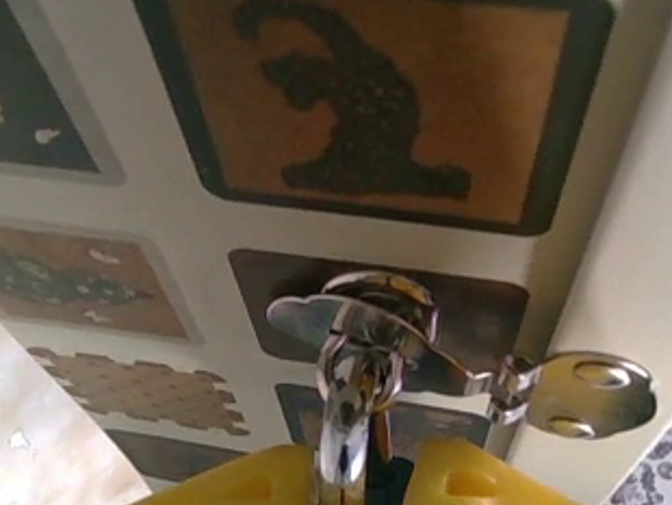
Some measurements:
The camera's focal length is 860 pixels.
Not the pixel distance, the real one: how far is the spot at pixel (285, 96) from the spot at pixel (239, 113)?
About 0.2 in, straight-line.

Is the gap between the camera and the spot at pixel (133, 180) smaller than 1 in?
No

How far is it from the spot at pixel (98, 68) over to the spot at pixel (343, 337)?
About 1.3 in apart.

Estimate depth: the spot at pixel (98, 68).
It's 2.5 in away.

Which one is closer up, the spot at pixel (285, 96) or the spot at pixel (343, 337)?
The spot at pixel (285, 96) is closer to the camera.

Checking: how far is the spot at pixel (168, 81) from my camera right now?
Approximately 2.4 in.

How far back from the lens is the spot at pixel (356, 248)?
I'd estimate 2.9 in.

